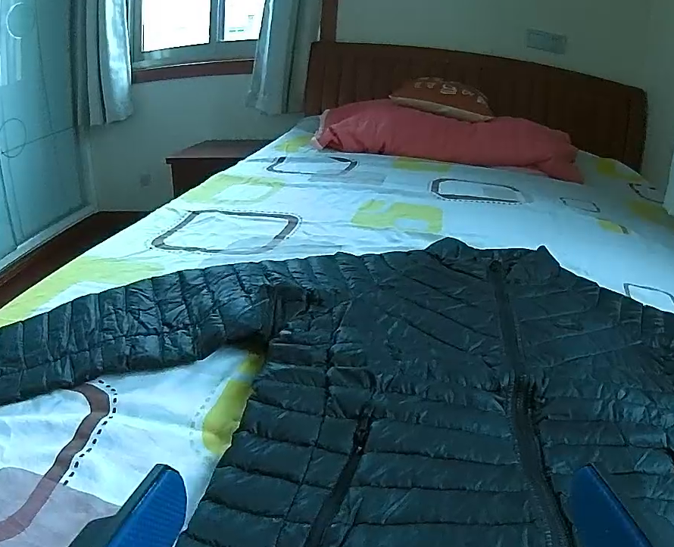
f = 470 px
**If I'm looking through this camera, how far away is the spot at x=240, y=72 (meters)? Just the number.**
2.036

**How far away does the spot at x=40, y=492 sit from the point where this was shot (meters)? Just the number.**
0.319

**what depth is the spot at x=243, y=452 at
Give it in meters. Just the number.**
0.362

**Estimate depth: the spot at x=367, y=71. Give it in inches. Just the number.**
74.6

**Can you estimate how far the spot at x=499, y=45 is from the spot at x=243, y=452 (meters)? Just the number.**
1.975

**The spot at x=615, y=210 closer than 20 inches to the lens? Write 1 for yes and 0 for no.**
0

